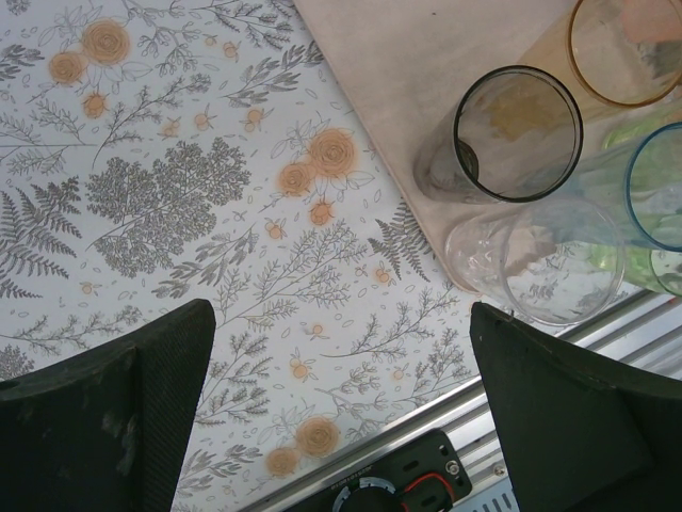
From the lens, point [390, 238] is about 39.3 cm away.
The estimated depth of the tray located at [368, 139] from the camera is 38.8 cm.
Of point [572, 388] and point [117, 190], the one sitting further away is point [117, 190].
Seen from the camera, point [84, 131] lies at a depth of 36.6 cm.
The distance between the camera and point [23, 78] comes out to 36.0 cm.
Point [295, 237] sits 38.6 cm from the camera.
From the viewpoint of this photo, point [344, 70] is 38.0 cm away.
